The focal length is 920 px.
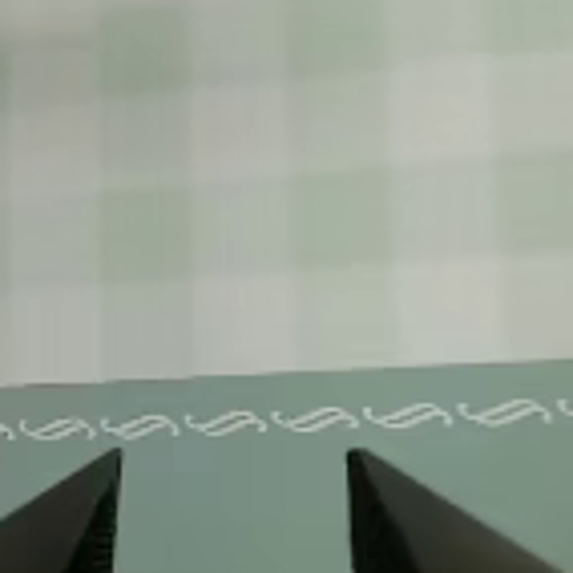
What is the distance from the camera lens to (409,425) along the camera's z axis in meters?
0.347

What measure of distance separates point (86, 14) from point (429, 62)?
14.4cm

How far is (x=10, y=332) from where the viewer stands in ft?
1.231

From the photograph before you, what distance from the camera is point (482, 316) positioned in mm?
347

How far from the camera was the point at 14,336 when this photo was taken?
1.230ft

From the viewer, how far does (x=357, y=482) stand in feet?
0.607

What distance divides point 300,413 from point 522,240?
4.12 inches

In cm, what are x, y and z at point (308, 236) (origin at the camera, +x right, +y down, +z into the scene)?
(0.8, -2.0, 36.0)

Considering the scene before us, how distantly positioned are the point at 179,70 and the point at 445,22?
106 mm

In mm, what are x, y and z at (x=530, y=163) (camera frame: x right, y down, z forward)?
(90, -46, 350)

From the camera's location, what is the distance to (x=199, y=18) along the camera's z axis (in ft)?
1.237

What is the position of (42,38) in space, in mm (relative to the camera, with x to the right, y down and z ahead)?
(-103, -105, 387)

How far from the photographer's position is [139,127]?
37.6cm

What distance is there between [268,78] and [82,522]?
24.9 cm

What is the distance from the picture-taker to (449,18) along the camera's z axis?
0.361m

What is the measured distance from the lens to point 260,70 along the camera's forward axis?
0.370m

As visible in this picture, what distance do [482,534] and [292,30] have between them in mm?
263

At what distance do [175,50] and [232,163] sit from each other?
0.054 metres
